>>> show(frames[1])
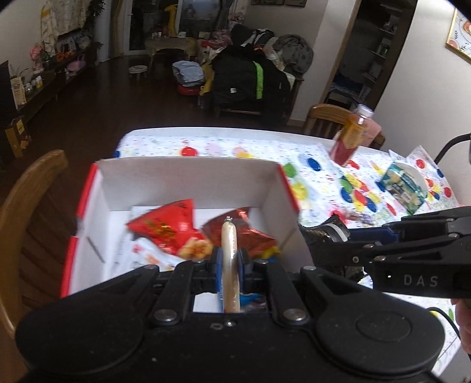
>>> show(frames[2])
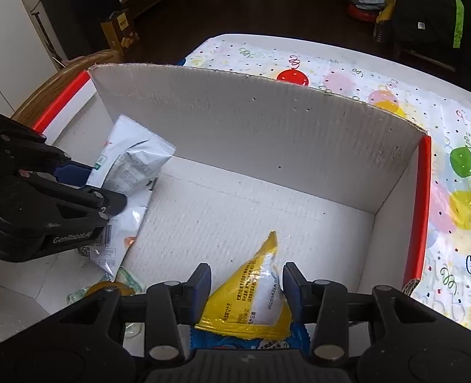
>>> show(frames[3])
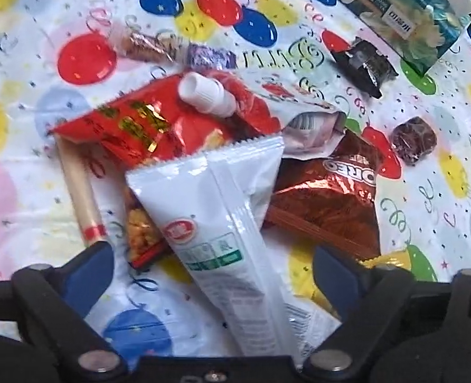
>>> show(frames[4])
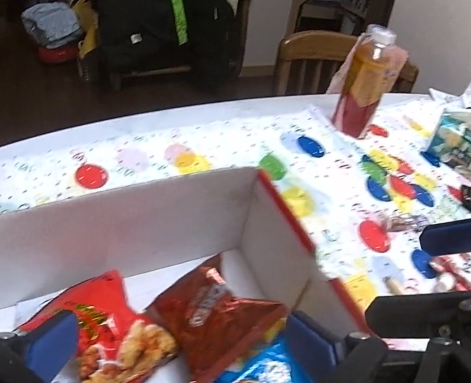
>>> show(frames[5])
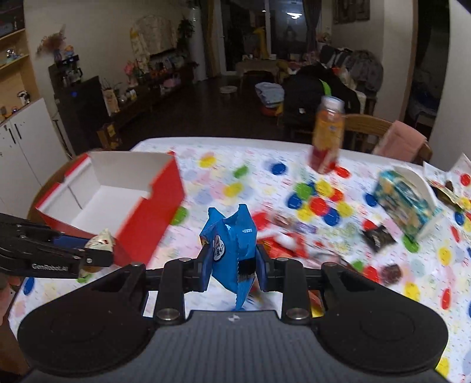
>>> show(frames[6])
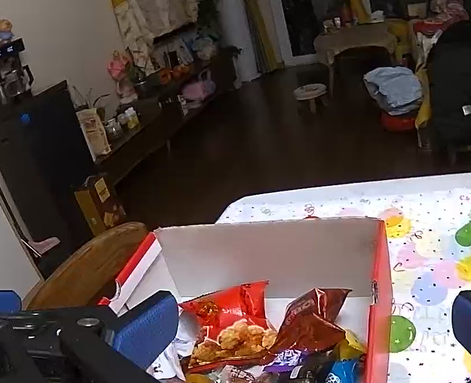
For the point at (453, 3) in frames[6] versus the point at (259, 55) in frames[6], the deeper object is the point at (259, 55) in frames[6].
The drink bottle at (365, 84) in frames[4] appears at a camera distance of 55.9 centimetres.
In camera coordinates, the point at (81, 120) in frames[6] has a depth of 257.9 centimetres.
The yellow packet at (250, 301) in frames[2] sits 12.7 centimetres from the camera.
